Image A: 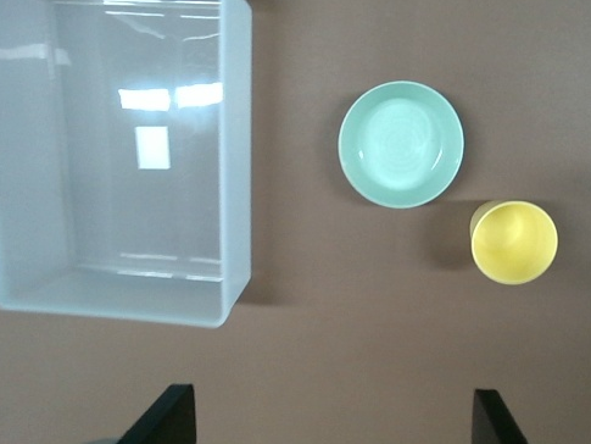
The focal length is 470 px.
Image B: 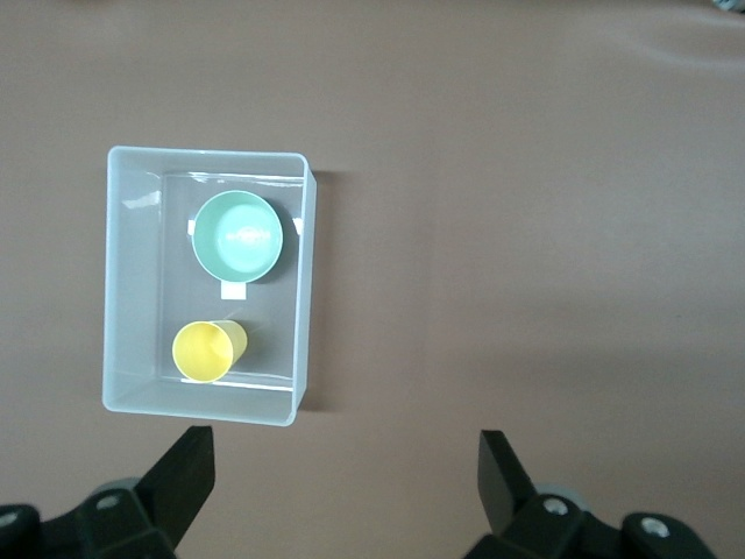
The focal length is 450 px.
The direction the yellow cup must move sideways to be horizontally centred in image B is right.
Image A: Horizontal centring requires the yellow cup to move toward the left.
